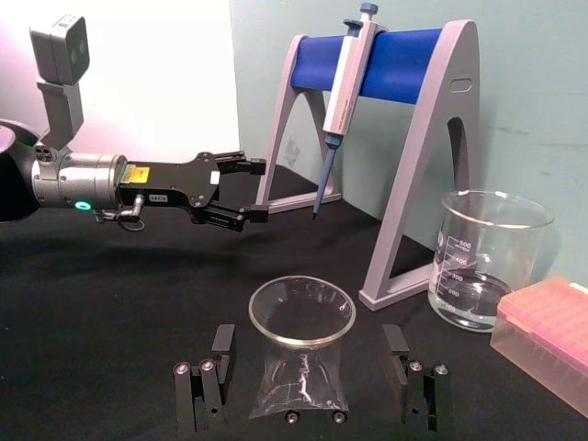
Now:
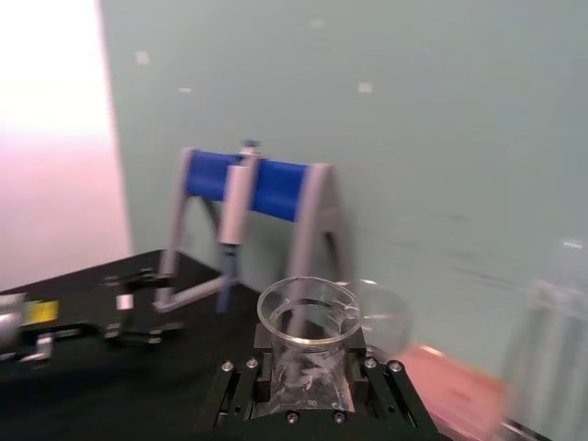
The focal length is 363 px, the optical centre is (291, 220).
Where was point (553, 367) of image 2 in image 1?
out of view
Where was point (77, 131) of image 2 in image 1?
[195, 40]
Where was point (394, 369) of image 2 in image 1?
on the gripper
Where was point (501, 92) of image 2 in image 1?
out of view
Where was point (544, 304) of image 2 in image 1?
out of view
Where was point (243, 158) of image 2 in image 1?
[359, 26]
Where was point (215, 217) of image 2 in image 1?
[320, 120]
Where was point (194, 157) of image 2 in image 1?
[302, 45]
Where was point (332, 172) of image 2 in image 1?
[471, 32]
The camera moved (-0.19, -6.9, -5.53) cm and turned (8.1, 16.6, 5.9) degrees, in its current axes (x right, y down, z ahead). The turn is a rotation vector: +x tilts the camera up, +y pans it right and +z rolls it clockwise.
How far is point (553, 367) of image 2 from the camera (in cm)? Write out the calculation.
Same point in image 1: out of view, so can't triangulate
Depth by eye ≈ 35.9 cm
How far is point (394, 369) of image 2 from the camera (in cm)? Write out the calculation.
Same point in image 1: it moves with the camera, so can't triangulate
Depth by eye ≈ 13.9 cm
